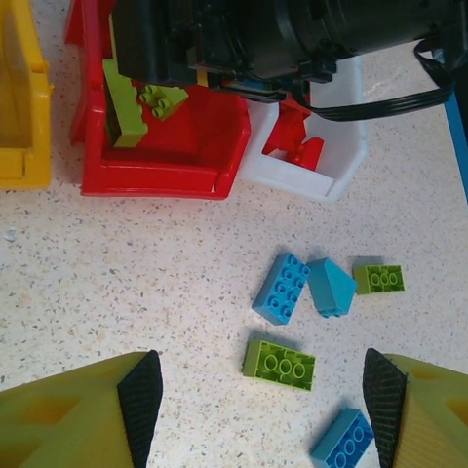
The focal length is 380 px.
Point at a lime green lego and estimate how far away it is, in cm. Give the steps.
Location: (272, 363)
Endpoints: (276, 383), (284, 348)
Span in pixels = sqrt((284 - 276)^2 + (383 - 348)^2) = 36 px
Actual span ≈ 3.1 cm
Distance from the camera = focal length * actual span / span in pixels = 380 * 3.1 / 36 = 32.7 cm
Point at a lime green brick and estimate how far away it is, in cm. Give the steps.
Location: (380, 278)
Endpoints: (377, 265), (379, 292)
Span in pixels = sqrt((379 - 377)^2 + (292 - 265)^2) = 27 px
Actual span ≈ 3.0 cm
Distance from the camera = focal length * actual span / span in pixels = 380 * 3.0 / 27 = 42.2 cm
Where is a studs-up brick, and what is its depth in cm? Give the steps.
Location: (279, 294)
Endpoints: (267, 320), (298, 259)
Span in pixels = sqrt((298 - 267)^2 + (320 - 259)^2) = 68 px
Actual span ≈ 6.6 cm
Distance from the camera = focal length * actual span / span in pixels = 380 * 6.6 / 68 = 36.9 cm
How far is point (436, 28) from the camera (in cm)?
15.5
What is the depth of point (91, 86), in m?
0.240
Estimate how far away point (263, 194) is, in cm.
39.6
